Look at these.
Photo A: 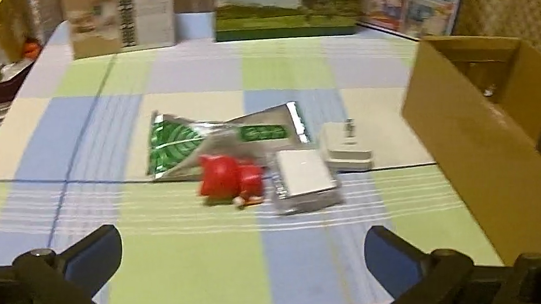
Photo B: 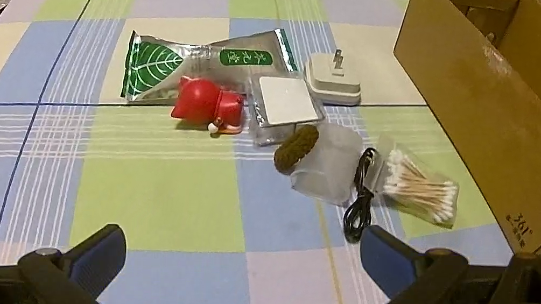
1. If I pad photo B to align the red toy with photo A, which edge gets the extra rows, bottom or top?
top
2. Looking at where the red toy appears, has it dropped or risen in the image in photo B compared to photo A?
risen
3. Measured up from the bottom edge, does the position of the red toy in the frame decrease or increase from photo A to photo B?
increase
